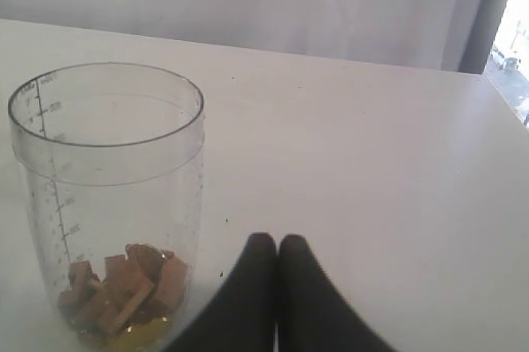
| end effector to the measuring cup at column 110, row 135 axial | 15.1 centimeters |
| gripper lateral delta to the measuring cup at column 110, row 135 | Left 8.4 centimeters |
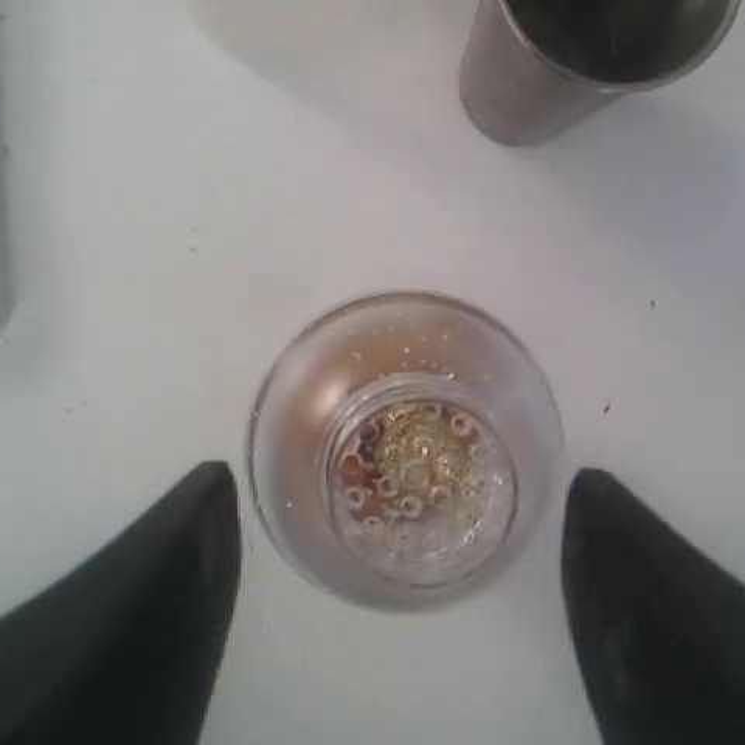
| end effector to the cup at column 544, row 61 axial | 16.2 centimeters |
| gripper lateral delta to the cup at column 544, row 61 | Right 4.8 centimeters |
